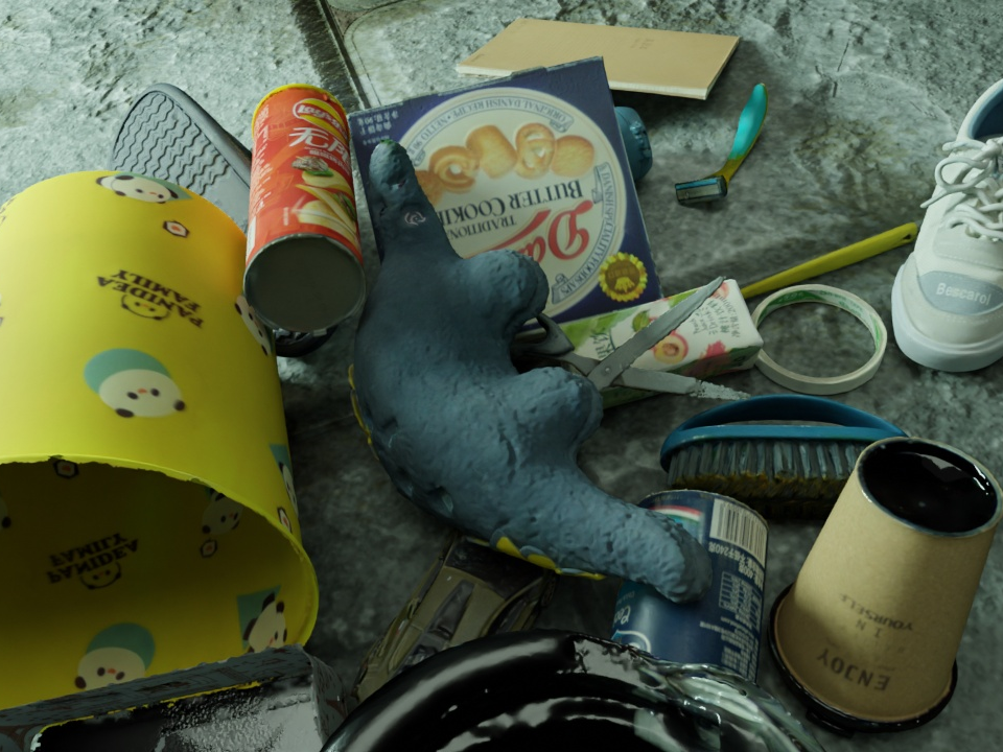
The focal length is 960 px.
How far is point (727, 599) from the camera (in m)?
0.458
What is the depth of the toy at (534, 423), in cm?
55.5
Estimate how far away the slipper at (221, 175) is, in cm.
73.8
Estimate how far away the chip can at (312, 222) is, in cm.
61.7
